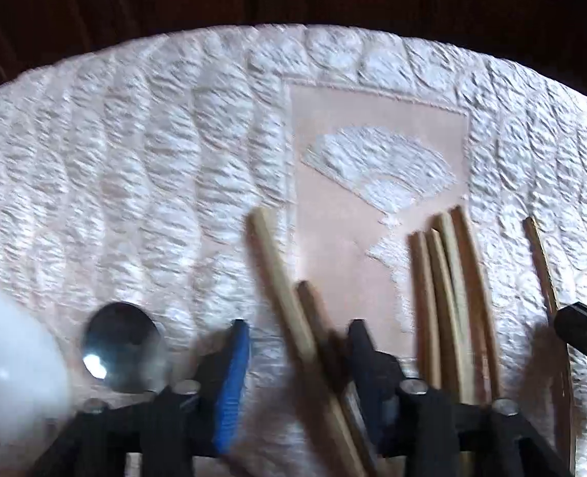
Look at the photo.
### How far does the camera sit from the surface at (x=414, y=63) in centimetres? Roughly is fine.
The camera is 20 cm from the surface at (x=414, y=63).

### distance from camera to the surface at (x=395, y=60) in centimetres? Roughly is fine.
Estimated at 20 cm.

### Where along the depth axis is the surface at (x=498, y=123), counting from the camera in centimetres? Roughly is fine.
I'd say 20 cm.

### Work out how far the surface at (x=328, y=69) is from the camera's viewpoint. Measure in centimetres. Roughly is fine.
About 20 cm from the camera.

### Tell me how far it is between the surface at (x=328, y=69) and the surface at (x=414, y=63). Measure in centimetres. Roughly is fine.
About 7 cm.

